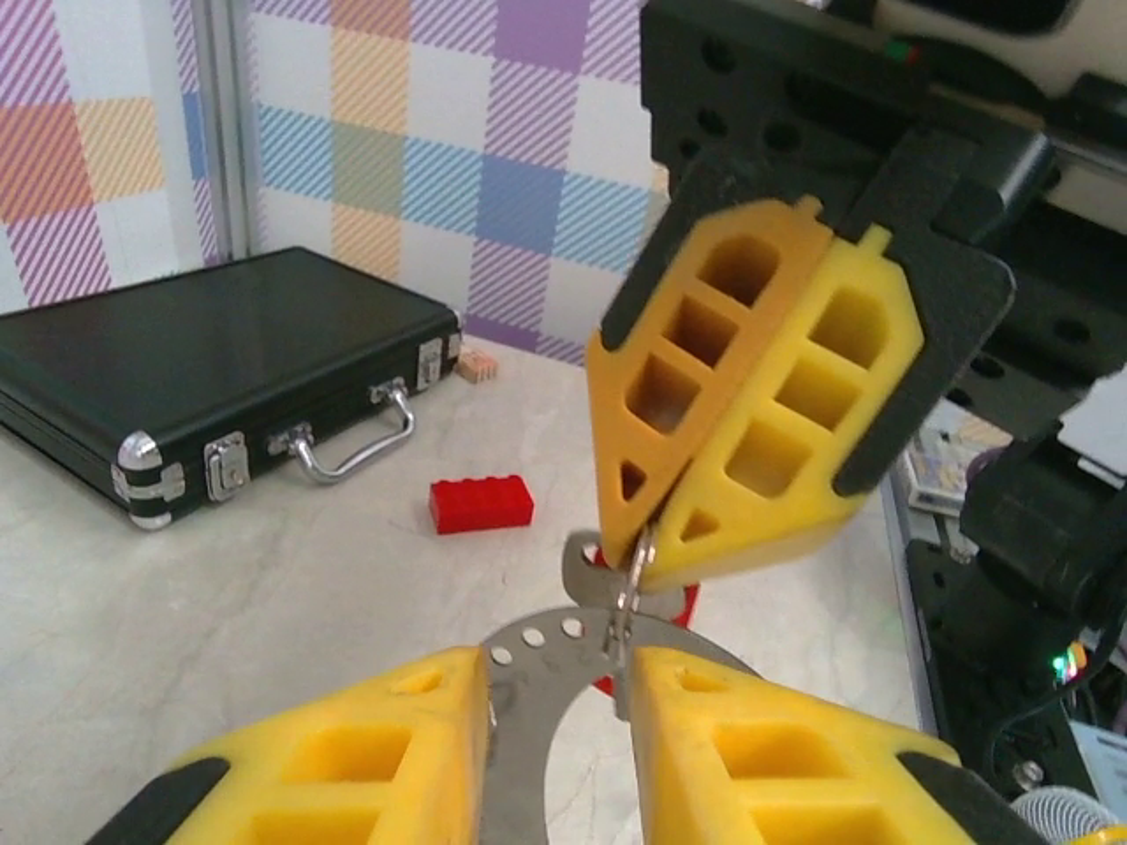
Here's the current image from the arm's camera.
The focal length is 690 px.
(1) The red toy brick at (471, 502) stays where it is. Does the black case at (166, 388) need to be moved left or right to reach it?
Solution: Right
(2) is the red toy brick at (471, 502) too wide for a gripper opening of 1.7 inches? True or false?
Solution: False
